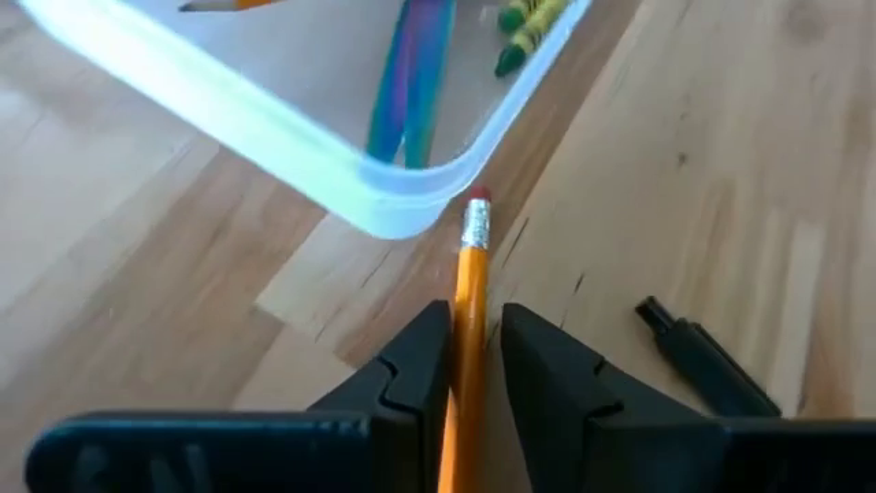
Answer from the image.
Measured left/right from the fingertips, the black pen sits 5 cm to the right.
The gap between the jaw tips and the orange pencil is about 2 cm.
